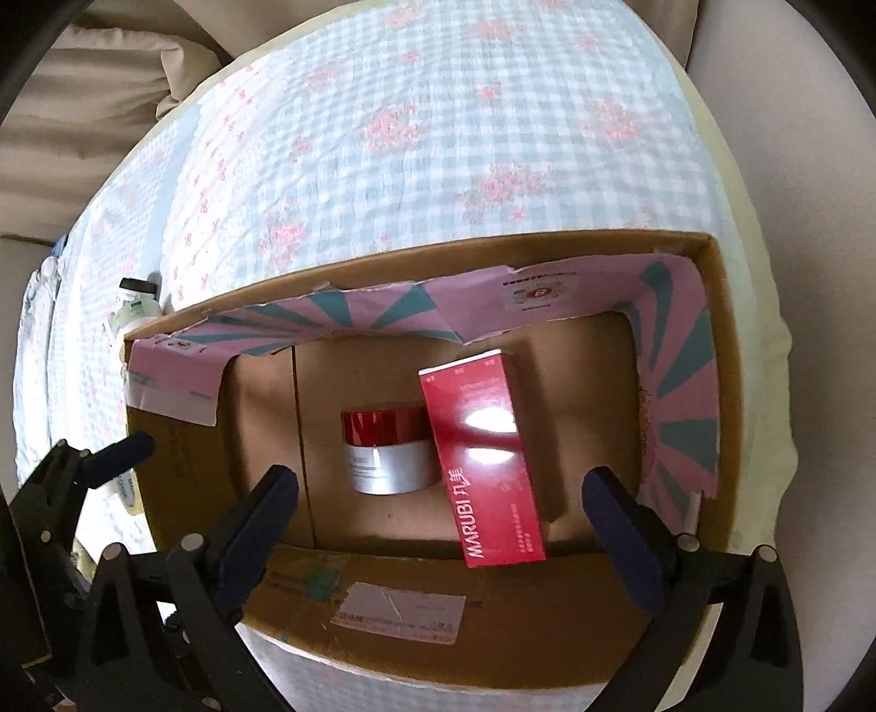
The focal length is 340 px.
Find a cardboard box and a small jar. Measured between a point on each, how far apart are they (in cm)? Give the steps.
Cardboard box: pixel (482, 453), depth ≈ 14.5 cm
Small jar: pixel (387, 441), depth ≈ 15.3 cm
Gap across the image ≈ 4.3 cm
Depth gap = 15.3 − 14.5 = 0.8 cm
Total distance = √(gap across the image² + depth gap²) = √(4.3² + 0.8²) = 4.4 cm
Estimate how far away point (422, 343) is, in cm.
19.5
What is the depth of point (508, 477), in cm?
14.1
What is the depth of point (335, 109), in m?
0.225
